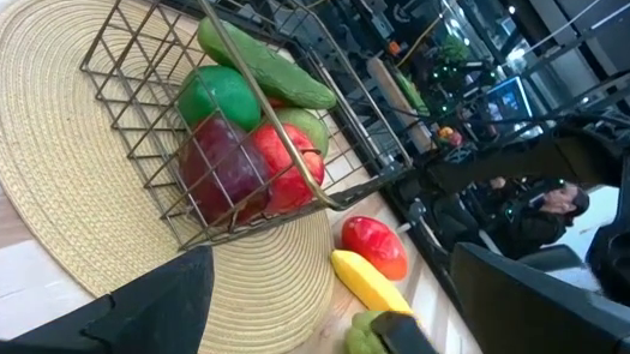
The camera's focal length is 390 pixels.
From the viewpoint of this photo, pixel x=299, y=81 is 40.5 cm away.
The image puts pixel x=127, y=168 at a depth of 26.3 cm.
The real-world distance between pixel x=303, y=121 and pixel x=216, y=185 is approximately 15.9 cm.
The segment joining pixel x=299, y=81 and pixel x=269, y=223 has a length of 17.9 cm.
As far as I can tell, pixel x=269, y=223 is 28.6 cm from the camera.
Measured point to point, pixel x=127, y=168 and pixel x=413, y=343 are 21.8 cm apart.
